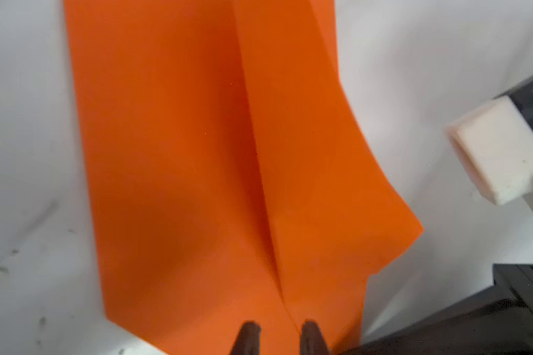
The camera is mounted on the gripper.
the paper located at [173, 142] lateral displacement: left: 3.5 centimetres
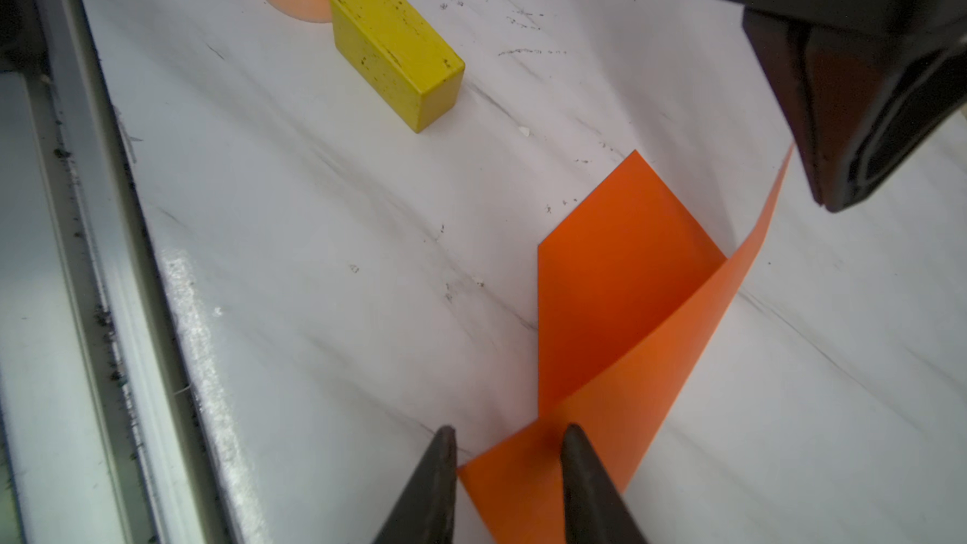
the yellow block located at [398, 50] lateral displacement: left: 4.5 centimetres
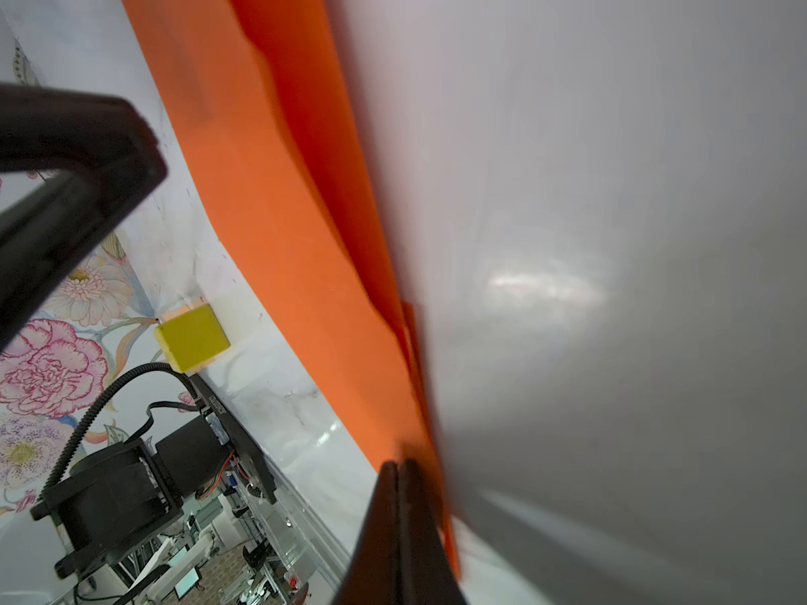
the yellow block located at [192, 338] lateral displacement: left: 11.9 centimetres
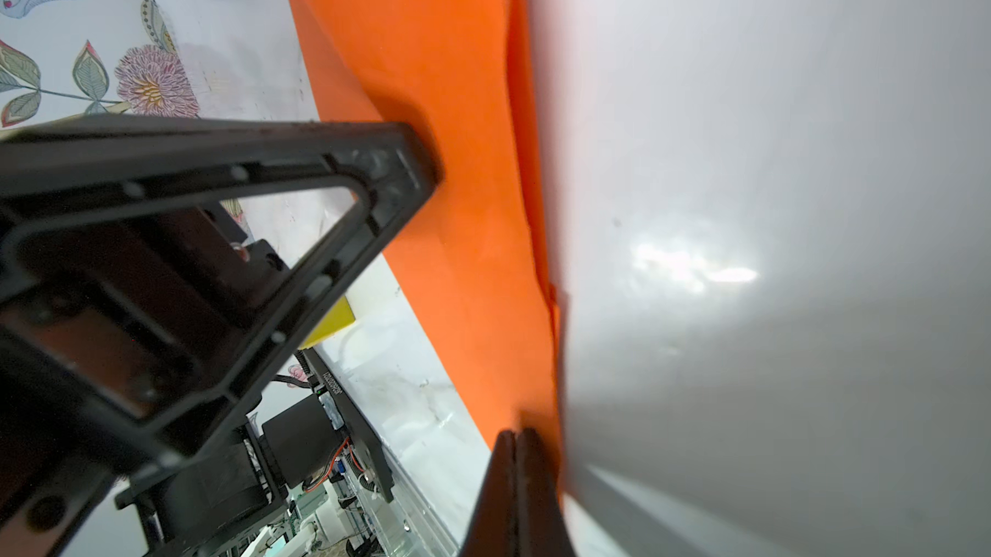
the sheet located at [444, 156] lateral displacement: left: 1.3 centimetres
